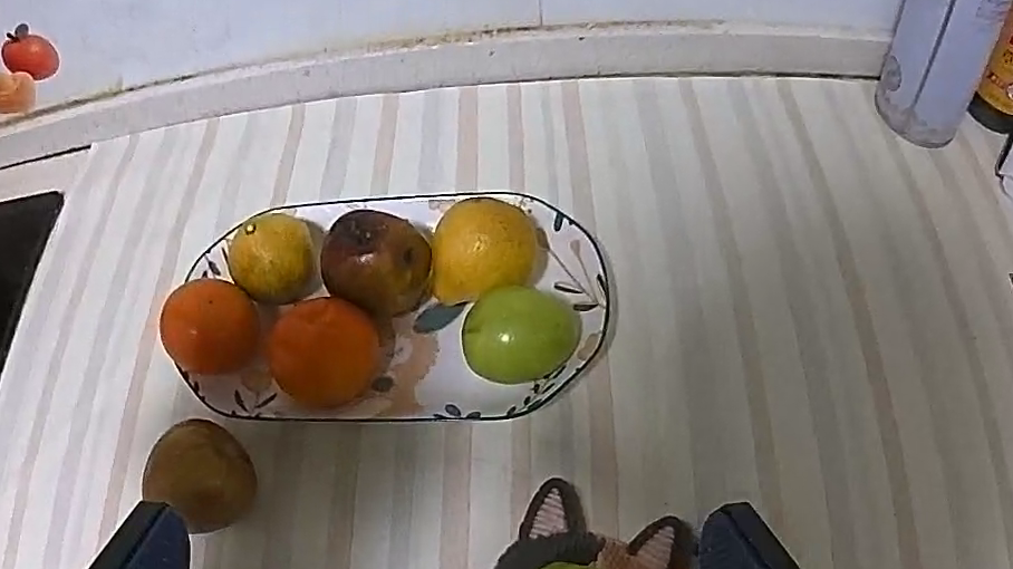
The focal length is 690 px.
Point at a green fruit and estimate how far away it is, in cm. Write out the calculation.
Location: (523, 334)
Edge pixels: (462, 335), (579, 335)
Apparent size = 579 - 462 = 117 px
True size ~ 6.3 cm
Distance = focal length * true size / apparent size = 690 * 6.3 / 117 = 37.2 cm
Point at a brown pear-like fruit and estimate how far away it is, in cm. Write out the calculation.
Location: (375, 259)
Edge pixels: (327, 237), (428, 287)
Apparent size = sqrt((428 - 327)**2 + (287 - 237)**2) = 113 px
True size ~ 6.5 cm
Distance = focal length * true size / apparent size = 690 * 6.5 / 113 = 39.7 cm
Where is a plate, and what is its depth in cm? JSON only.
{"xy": [431, 385], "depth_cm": 40.3}
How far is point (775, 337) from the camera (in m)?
0.391
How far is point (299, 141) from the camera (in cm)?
54.0
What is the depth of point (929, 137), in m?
0.434
